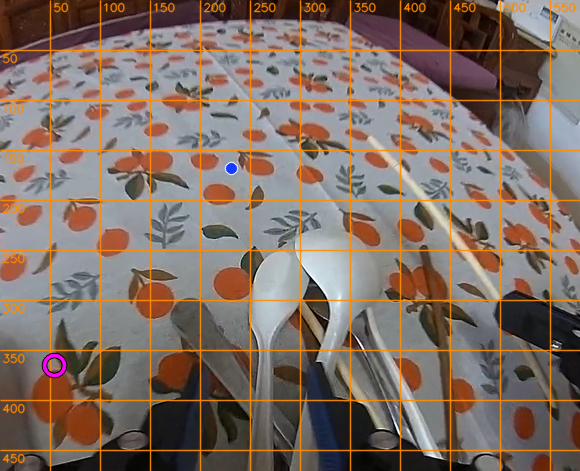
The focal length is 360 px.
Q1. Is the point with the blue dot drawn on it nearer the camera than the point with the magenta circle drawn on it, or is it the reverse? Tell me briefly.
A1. Going with the point with the magenta circle drawn on it.

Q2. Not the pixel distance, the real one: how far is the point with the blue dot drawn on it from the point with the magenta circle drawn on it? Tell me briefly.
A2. Looks like 6.9 in.

